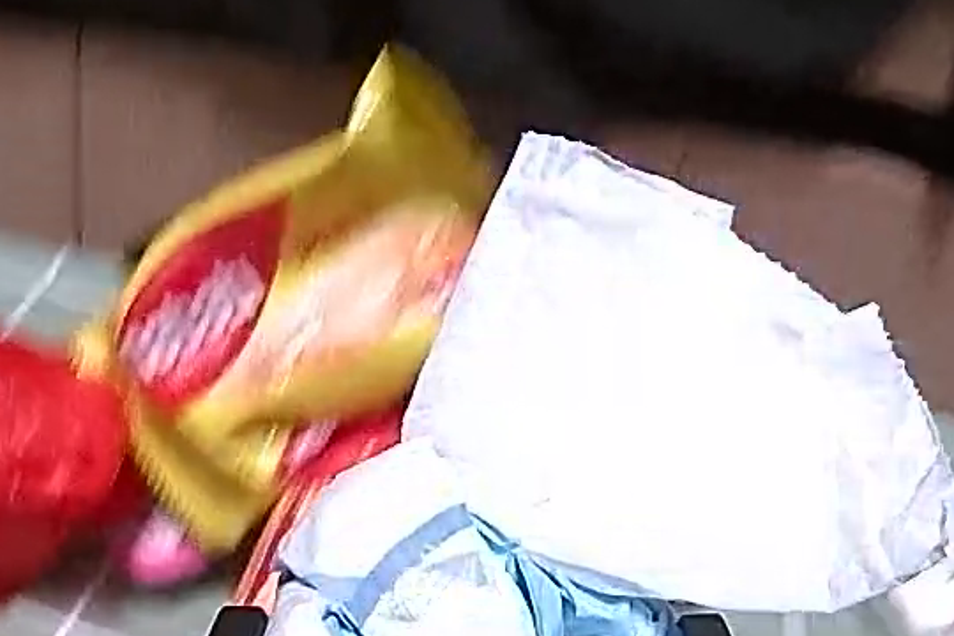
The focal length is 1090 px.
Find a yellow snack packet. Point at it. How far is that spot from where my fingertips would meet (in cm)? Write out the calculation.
Where the fingertips would meet: pixel (465, 630), depth ≈ 13.1 cm
Yellow snack packet: pixel (281, 310), depth ≈ 24.5 cm
Ahead = object depth − fingertip depth = 24.5 − 13.1 = 11.4 cm
Right of the fingertips ≈ -4.2 cm
Down from the fingertips ≈ -4.3 cm
Distance = √(ahead² + right² + down²) = √(11.4² + (-4.2)² + (-4.3)²) = 12.9 cm
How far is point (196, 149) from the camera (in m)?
0.406
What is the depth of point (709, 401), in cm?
13.4
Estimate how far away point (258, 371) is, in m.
0.245
